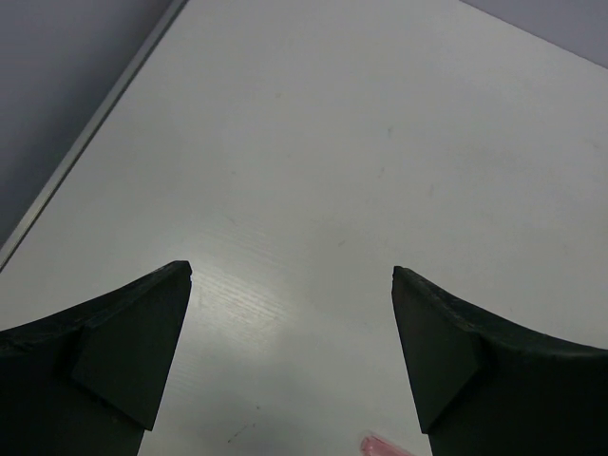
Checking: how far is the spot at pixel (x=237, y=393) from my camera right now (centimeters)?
Approximately 34.5 centimetres.
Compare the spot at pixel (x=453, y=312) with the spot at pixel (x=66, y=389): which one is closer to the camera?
The spot at pixel (x=66, y=389) is nearer.
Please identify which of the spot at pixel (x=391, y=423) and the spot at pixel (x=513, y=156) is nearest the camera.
That would be the spot at pixel (x=391, y=423).
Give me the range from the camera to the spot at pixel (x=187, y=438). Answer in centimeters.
Somewhere near 32.8 centimetres.
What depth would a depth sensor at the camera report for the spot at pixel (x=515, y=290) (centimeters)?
It's 42.2 centimetres away.
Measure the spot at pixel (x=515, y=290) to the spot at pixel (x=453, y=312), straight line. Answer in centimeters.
I'd say 38.9 centimetres.
